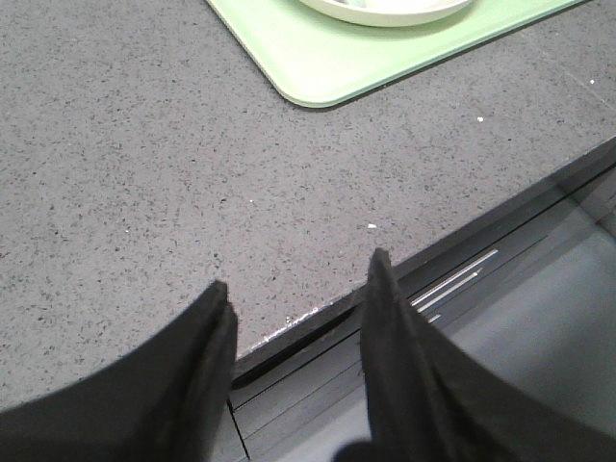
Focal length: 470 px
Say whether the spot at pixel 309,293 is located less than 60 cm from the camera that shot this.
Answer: yes
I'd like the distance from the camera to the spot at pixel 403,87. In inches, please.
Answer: 15 in
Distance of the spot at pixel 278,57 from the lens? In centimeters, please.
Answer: 39 cm
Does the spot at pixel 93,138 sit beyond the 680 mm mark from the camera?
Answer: no
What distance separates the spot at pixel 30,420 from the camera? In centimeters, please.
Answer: 6 cm
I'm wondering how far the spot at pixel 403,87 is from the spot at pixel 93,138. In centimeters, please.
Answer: 24 cm
